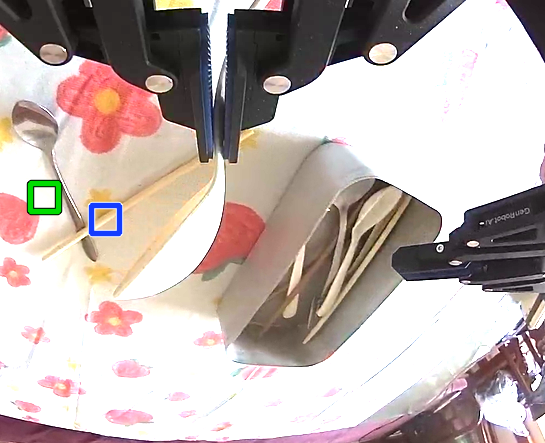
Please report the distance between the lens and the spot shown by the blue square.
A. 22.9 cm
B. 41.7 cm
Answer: A. 22.9 cm
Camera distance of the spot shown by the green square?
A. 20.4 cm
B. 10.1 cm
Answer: A. 20.4 cm
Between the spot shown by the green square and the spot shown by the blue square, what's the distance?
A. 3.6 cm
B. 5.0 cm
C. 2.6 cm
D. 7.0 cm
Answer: B. 5.0 cm
